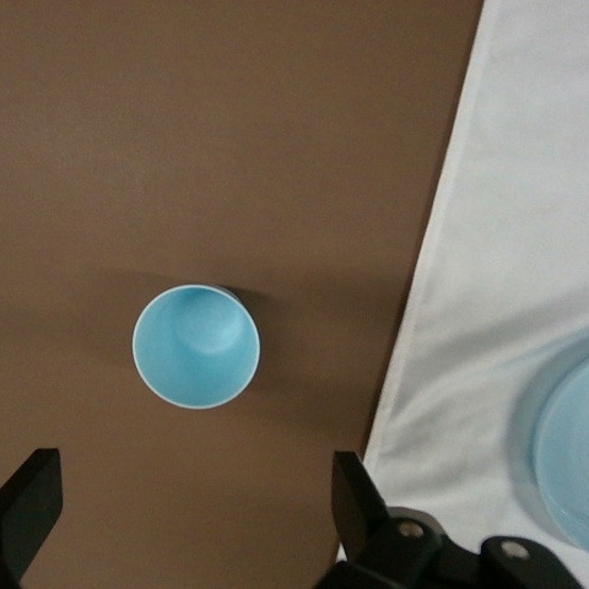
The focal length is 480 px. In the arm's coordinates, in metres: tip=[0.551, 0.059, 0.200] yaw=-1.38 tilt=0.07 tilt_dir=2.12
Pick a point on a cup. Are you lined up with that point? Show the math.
Cup: at (195, 342)
Spot straight below the gripper: (228, 357)
Gap right in the picture: about -0.026 m
Gap up in the picture: about 0.007 m
Picture right, in the arm's axes = (cos(yaw), sin(yaw)) = (cos(-1.38), sin(-1.38)) = (0.190, -0.982)
Picture up, in the arm's axes = (-sin(yaw), cos(yaw)) = (0.982, 0.190)
Move = gap right * picture right + gap up * picture up = -0.026 * (0.190, -0.982) + 0.007 * (0.982, 0.190) = (0.002, 0.027) m
Target = tip + move = (0.551, 0.059) + (0.002, 0.027) = (0.553, 0.086) m
Distance to move = sqrt(0.002^2 + 0.027^2) = 0.027 m
Lined up (within 0.02 m)? 0.027 >= 0.02, so no
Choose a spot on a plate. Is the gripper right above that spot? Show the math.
Plate: at (574, 428)
Spot straight below the gripper: (228, 357)
Gap right in the picture: about 0.258 m
Gap up in the picture: about -0.062 m
Picture right, in the arm's axes = (cos(yaw), sin(yaw)) = (cos(-1.38), sin(-1.38)) = (0.190, -0.982)
Picture up, in the arm's axes = (-sin(yaw), cos(yaw)) = (0.982, 0.190)
Move = gap right * picture right + gap up * picture up = 0.258 * (0.190, -0.982) + (-0.062) * (0.982, 0.190) = (-0.012, -0.265) m
Target = tip + move = (0.551, 0.059) + (-0.012, -0.265) = (0.539, -0.206) m
Distance to move = sqrt((-0.012)^2 + (-0.265)^2) = 0.265 m
Lined up (within 0.02 m)? 0.265 >= 0.02, so no
